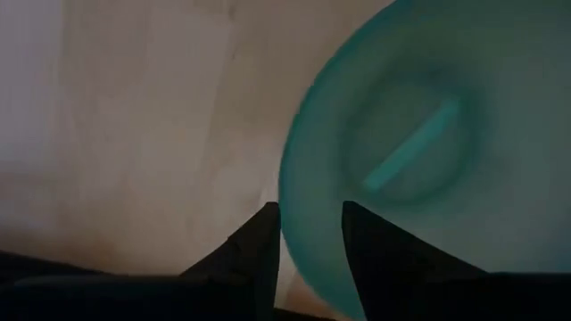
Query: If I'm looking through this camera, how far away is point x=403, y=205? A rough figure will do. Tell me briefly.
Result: The distance between the lens and point x=403, y=205 is 7 inches.
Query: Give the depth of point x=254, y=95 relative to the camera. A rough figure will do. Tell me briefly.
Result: Relative to the camera, point x=254, y=95 sits at a depth of 7 inches.
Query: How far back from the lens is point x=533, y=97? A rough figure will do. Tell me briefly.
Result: Measured from the camera, point x=533, y=97 is 7 inches away.
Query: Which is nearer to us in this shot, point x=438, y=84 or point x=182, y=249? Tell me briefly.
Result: For point x=438, y=84 versus point x=182, y=249, closer to the camera is point x=438, y=84.
